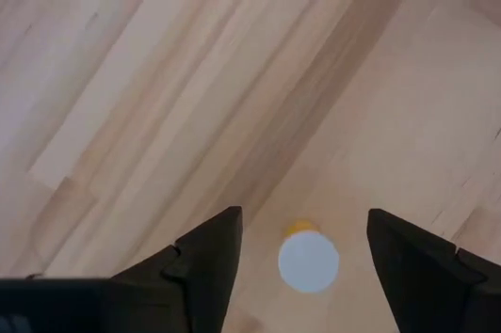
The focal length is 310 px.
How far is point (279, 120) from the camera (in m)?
0.193
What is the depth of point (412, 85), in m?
0.193
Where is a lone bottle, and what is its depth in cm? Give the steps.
Location: (308, 258)
Edge pixels: (284, 238), (330, 283)
Apparent size = sqrt((330 - 284)^2 + (283 - 238)^2) = 64 px
Physical size: about 2.7 cm
Distance = focal length * physical size / apparent size = 310 * 2.7 / 64 = 13.1 cm
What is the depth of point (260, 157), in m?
0.193
